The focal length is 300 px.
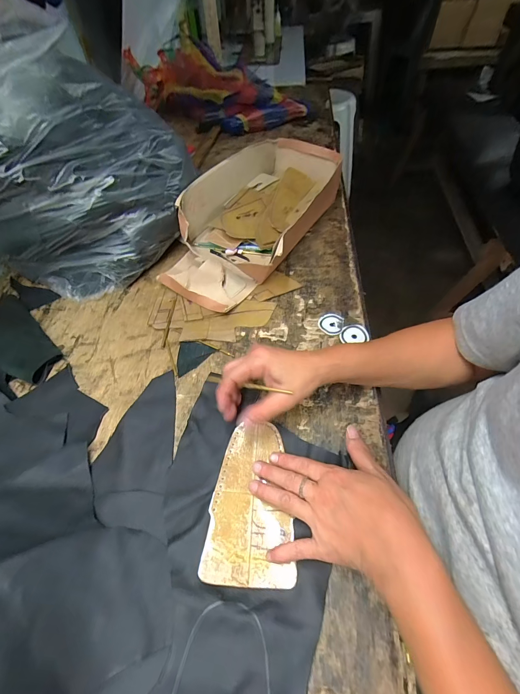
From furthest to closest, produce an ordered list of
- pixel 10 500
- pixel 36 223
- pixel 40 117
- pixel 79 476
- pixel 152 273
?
pixel 152 273
pixel 36 223
pixel 40 117
pixel 79 476
pixel 10 500

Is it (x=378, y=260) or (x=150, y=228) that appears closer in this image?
(x=150, y=228)

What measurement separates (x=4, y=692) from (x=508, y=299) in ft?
1.527

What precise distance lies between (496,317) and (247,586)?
320 millimetres

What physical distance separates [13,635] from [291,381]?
284 millimetres

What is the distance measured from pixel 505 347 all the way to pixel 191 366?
0.339m

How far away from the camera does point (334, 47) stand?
6.018ft

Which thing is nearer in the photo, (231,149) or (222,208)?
(222,208)

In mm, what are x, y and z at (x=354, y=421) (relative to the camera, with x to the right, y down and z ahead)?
(109, 86, 352)

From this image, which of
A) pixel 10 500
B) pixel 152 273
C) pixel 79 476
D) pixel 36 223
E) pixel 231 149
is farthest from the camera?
pixel 231 149

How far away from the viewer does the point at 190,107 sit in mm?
830

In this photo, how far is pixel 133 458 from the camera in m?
0.339

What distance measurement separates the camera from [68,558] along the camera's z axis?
26.6 centimetres

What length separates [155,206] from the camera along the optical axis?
455 millimetres

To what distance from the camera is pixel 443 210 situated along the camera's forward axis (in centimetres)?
144.5

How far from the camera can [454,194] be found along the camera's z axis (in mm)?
1197

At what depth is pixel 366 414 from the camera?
35.6 centimetres

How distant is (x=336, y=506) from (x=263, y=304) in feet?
0.969

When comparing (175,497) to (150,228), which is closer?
(175,497)

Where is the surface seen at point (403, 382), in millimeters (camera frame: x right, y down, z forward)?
(167, 41, 354)

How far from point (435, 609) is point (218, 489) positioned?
0.638ft

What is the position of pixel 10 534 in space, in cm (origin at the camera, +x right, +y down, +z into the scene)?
(-21.6, 16.2, 26.4)

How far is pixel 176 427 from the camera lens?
0.360m
